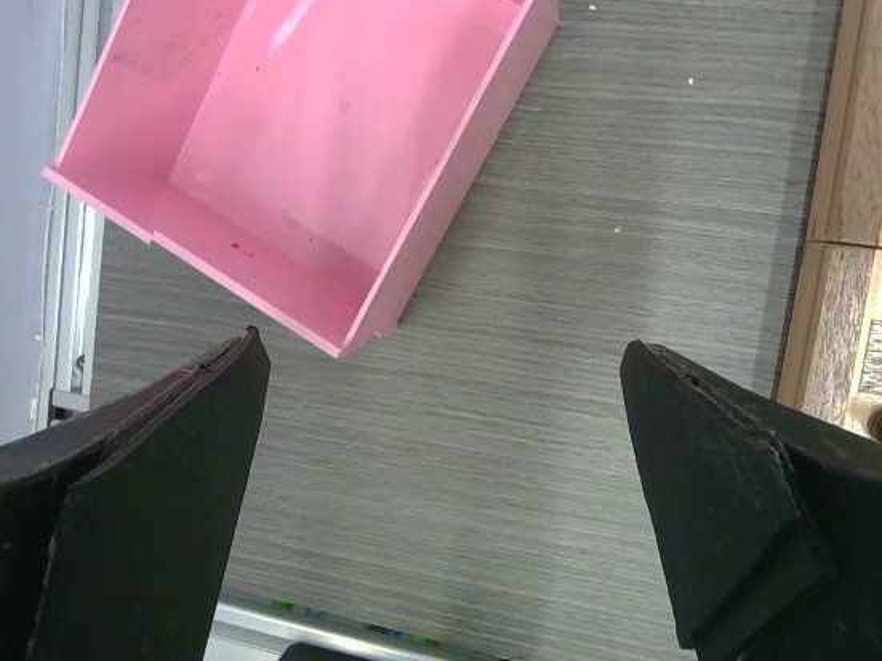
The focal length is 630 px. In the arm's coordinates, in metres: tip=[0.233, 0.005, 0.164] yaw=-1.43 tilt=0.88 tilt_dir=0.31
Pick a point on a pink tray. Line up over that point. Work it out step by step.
Pink tray: at (320, 56)
Spot straight below the gripper: (513, 315)
Error right in the image ≈ -0.093 m
Error up in the image ≈ 0.126 m
Image right, in the arm's axes = (cos(yaw), sin(yaw)) = (cos(-1.43), sin(-1.43)) = (0.140, -0.990)
Image up, in the arm's axes = (-sin(yaw), cos(yaw)) = (0.990, 0.140)
Move = error right * image right + error up * image up = -0.093 * (0.140, -0.990) + 0.126 * (0.990, 0.140) = (0.112, 0.110) m
Goal = tip + move = (0.233, 0.005) + (0.112, 0.110) = (0.345, 0.115) m
Length of the move = sqrt(0.112^2 + 0.110^2) = 0.157 m
Lined up before moving (within 0.02 m)? 0.157 >= 0.02, so no
